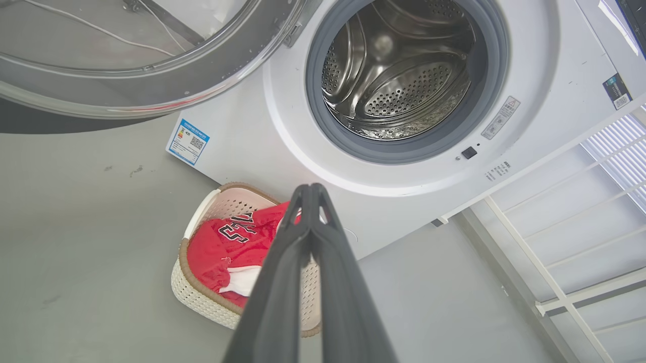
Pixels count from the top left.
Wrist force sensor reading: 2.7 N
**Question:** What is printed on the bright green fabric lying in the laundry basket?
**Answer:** The fabric with dark printing in the basket is red, not bright green.

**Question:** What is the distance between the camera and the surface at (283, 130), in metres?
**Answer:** 0.521 m.

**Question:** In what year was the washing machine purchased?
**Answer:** The photo cannot show that

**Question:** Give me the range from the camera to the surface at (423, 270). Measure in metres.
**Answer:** 1.047 m.

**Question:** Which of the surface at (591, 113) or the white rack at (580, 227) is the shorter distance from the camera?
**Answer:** The surface at (591, 113).

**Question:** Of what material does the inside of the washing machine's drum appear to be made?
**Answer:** Shiny perforated metal

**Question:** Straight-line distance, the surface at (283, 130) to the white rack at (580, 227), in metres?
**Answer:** 2.037 m.

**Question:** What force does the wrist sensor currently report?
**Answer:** 2.7 N

